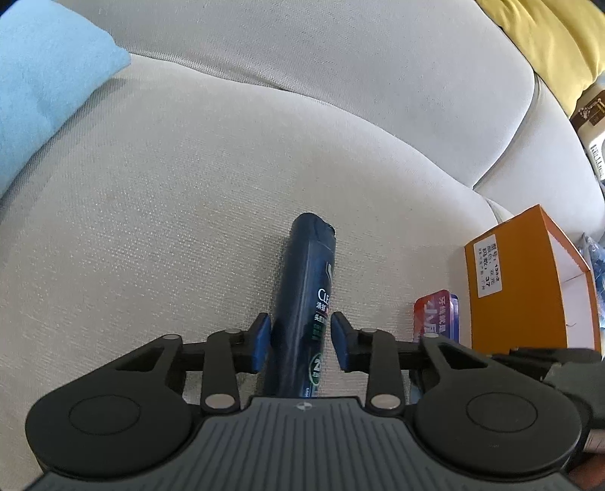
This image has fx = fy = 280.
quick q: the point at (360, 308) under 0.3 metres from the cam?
yes
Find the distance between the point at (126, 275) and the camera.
0.155 metres
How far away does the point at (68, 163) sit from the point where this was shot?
0.158 metres
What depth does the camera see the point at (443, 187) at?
0.353 metres
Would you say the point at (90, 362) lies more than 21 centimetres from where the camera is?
no
